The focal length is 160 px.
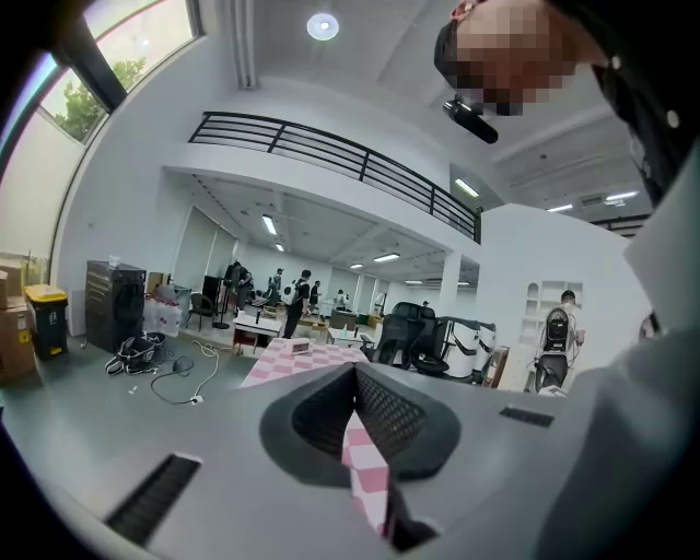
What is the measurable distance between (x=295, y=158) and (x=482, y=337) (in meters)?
4.282

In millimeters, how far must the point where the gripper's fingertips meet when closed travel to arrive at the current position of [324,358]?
864

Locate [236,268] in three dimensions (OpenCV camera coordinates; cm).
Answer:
(-336.1, -40.4, 426.7)

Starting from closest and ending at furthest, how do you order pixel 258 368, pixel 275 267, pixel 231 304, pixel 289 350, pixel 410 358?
pixel 258 368 < pixel 289 350 < pixel 410 358 < pixel 231 304 < pixel 275 267

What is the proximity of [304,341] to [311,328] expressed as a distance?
381.3 centimetres

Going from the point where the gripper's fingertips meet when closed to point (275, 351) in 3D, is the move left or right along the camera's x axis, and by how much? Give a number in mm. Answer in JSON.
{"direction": "left", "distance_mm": 415}

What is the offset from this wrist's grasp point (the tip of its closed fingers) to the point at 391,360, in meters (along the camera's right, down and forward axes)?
(0.401, 0.763, 1.498)

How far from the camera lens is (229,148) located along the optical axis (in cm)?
167.1

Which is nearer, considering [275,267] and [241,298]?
[241,298]

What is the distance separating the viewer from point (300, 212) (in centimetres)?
329.1

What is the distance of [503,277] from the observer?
2.633m

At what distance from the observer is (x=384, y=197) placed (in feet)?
7.938

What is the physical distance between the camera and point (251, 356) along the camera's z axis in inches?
94.52

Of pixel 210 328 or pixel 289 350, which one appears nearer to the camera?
pixel 289 350

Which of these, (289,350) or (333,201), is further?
(333,201)

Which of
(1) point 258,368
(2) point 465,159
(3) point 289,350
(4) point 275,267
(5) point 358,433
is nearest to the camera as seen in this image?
(5) point 358,433

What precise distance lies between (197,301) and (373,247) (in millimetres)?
4594

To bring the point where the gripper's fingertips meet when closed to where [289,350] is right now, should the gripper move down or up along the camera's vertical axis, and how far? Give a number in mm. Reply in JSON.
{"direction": "down", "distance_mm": 301}

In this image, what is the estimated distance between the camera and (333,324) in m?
5.221

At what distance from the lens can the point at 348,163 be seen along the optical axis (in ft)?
7.978

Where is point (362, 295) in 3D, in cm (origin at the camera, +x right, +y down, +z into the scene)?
(42.2, 53.4, 642.4)

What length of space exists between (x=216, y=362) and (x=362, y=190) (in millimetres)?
3336

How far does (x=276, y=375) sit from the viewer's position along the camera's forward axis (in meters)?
0.582

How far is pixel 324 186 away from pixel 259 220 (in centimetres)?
294.9

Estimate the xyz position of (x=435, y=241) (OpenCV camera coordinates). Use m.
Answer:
(1.520, -0.745, 2.761)

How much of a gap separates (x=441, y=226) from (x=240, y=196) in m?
4.139

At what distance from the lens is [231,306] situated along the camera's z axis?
471.0cm
